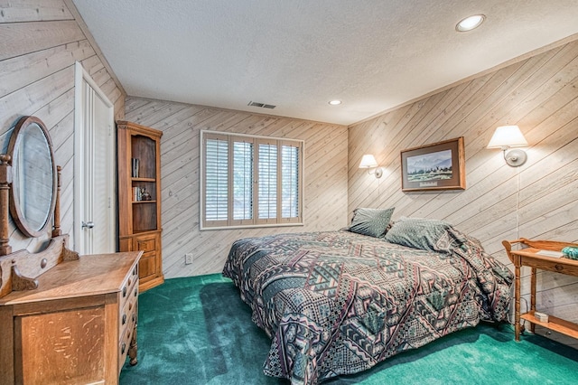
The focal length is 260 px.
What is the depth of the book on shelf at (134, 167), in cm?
334.8
